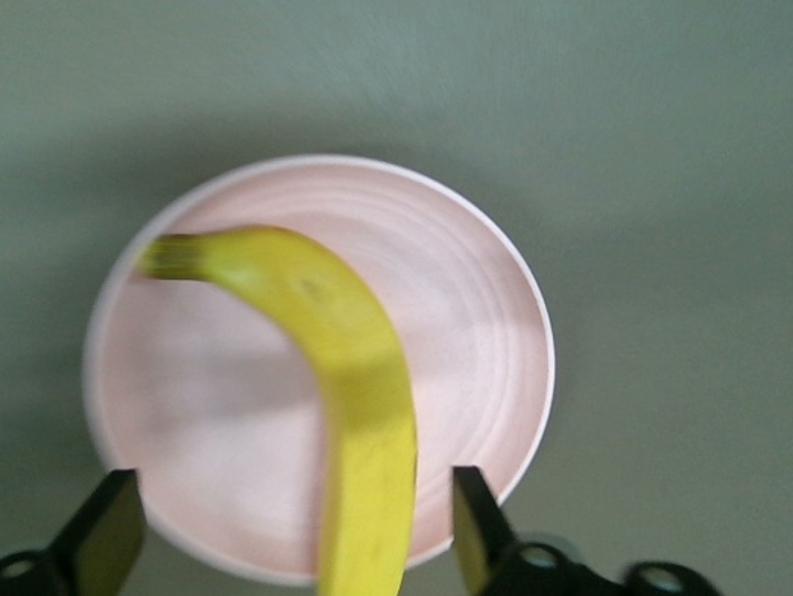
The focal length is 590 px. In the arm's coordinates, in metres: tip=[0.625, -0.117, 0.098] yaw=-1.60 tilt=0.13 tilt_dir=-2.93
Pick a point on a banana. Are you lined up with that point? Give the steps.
Banana: pixel (289, 275)
Where the gripper would land: (300, 344)
Offset right in the picture ≈ -0.003 m
Offset up in the picture ≈ 0.040 m
Picture right, in the arm's axes = (cos(yaw), sin(yaw)) = (cos(-1.60), sin(-1.60)) = (-0.029, -1.000)
Picture up, in the arm's axes = (-sin(yaw), cos(yaw)) = (1.000, -0.029)
Move = offset right * picture right + offset up * picture up = -0.003 * (-0.029, -1.000) + 0.040 * (1.000, -0.029) = (0.040, 0.002) m
New position = tip + move = (0.625, -0.117) + (0.040, 0.002) = (0.665, -0.115) m
Length of the move = sqrt(0.040^2 + 0.002^2) = 0.040 m
Lined up (within 0.02 m)? 0.040 >= 0.02, so no
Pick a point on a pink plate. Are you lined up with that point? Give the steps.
Pink plate: pixel (201, 396)
Where the gripper would land: (300, 344)
Offset right in the picture ≈ -0.046 m
Offset up in the picture ≈ -0.023 m
Picture right, in the arm's axes = (cos(yaw), sin(yaw)) = (cos(-1.60), sin(-1.60)) = (-0.029, -1.000)
Picture up, in the arm's axes = (-sin(yaw), cos(yaw)) = (1.000, -0.029)
Move = offset right * picture right + offset up * picture up = -0.046 * (-0.029, -1.000) + (-0.023) * (1.000, -0.029) = (-0.022, 0.047) m
New position = tip + move = (0.625, -0.117) + (-0.022, 0.047) = (0.603, -0.070) m
Length of the move = sqrt((-0.022)^2 + 0.047^2) = 0.052 m
Lined up (within 0.02 m)? 0.052 >= 0.02, so no
